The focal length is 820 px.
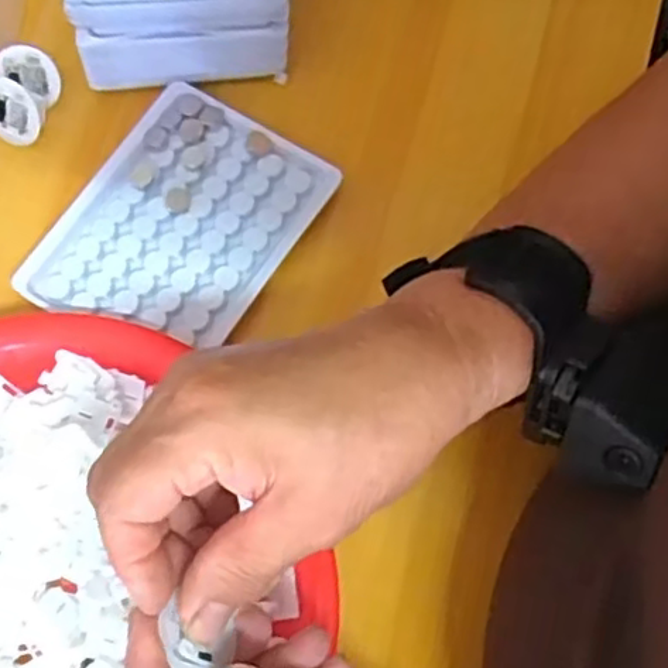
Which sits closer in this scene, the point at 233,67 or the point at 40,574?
the point at 40,574

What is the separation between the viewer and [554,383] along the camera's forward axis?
0.938 ft

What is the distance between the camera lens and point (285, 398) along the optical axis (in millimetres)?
238

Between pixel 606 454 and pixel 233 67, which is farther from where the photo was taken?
pixel 233 67

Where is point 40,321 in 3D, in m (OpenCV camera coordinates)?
(-0.126, -0.006, 0.340)

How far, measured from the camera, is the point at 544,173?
13.25 inches

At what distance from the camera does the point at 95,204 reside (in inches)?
15.01

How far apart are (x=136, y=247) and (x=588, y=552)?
0.228m

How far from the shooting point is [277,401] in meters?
0.236

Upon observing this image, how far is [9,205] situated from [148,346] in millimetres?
122

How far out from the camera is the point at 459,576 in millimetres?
335

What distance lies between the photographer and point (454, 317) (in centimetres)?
27.4

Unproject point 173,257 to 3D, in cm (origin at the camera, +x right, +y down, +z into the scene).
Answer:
(-7.4, -3.5, 37.4)

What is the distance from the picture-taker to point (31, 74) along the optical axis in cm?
39.6

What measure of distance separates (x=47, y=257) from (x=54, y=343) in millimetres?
51

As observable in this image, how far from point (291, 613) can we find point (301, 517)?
94mm

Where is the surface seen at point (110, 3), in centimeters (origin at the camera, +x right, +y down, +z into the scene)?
(-9.8, -14.4, 35.9)

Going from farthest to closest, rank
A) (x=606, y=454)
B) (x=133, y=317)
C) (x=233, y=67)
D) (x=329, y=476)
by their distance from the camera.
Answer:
(x=233, y=67)
(x=133, y=317)
(x=606, y=454)
(x=329, y=476)

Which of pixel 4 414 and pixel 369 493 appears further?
pixel 4 414

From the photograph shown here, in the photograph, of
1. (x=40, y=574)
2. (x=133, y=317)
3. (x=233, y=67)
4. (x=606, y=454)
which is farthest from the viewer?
(x=233, y=67)

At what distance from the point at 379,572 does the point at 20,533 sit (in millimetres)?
148

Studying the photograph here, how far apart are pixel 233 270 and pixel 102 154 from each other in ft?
0.345

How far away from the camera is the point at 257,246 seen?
0.377 m
